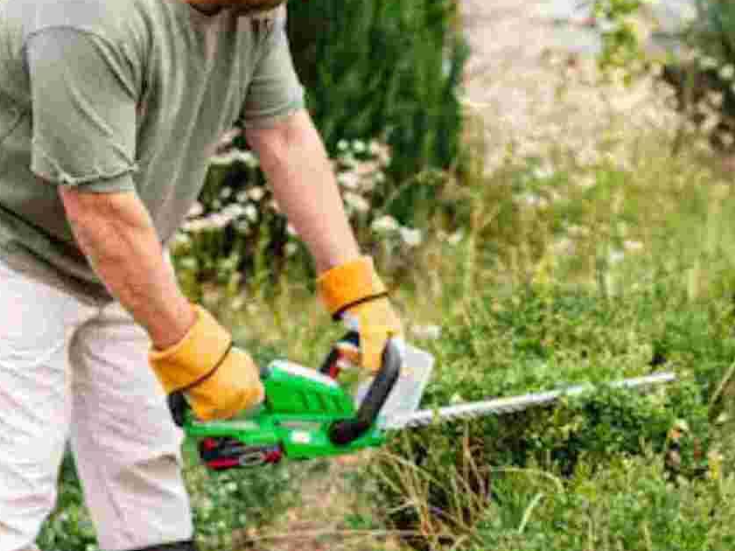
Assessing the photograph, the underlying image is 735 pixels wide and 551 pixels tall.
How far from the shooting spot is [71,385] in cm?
388

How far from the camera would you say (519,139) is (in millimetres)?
8781

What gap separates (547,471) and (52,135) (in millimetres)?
1291

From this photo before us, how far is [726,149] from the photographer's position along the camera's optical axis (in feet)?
35.7

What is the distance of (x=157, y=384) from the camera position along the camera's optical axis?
3.98m

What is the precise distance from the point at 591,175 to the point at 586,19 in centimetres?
253

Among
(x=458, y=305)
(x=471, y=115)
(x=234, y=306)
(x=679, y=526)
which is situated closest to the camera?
(x=679, y=526)

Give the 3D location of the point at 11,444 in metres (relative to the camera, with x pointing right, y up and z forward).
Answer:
(-0.67, -0.32, 3.65)

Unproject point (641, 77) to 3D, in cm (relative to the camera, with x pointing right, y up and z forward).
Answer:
(149, 108, 1030)

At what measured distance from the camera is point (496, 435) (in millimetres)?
4180

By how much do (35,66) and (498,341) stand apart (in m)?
1.70

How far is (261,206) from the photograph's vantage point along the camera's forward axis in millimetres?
7797

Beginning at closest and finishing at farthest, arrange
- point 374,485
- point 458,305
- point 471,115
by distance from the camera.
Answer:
point 374,485 → point 458,305 → point 471,115

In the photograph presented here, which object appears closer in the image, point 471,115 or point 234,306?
point 234,306

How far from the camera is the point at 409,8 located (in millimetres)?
8081

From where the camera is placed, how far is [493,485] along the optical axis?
3901mm

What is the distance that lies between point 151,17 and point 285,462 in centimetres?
235

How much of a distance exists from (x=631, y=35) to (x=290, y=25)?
9.86 ft

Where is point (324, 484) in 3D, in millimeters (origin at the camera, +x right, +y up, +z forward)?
(-126, -611, 5533)

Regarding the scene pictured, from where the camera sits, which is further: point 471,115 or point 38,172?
point 471,115

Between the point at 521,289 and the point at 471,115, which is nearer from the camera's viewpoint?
the point at 521,289

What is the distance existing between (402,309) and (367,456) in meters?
2.48

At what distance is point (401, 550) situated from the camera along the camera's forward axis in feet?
14.7
